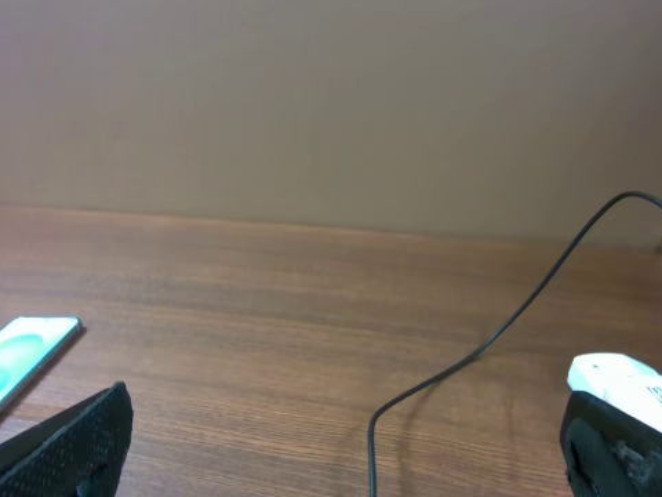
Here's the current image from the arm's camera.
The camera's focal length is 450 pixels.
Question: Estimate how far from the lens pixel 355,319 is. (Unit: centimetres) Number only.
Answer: 43.6

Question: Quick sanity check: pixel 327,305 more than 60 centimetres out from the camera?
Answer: no

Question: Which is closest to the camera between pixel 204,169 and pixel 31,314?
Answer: pixel 31,314

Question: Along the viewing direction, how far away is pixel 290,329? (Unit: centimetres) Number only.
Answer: 42.2

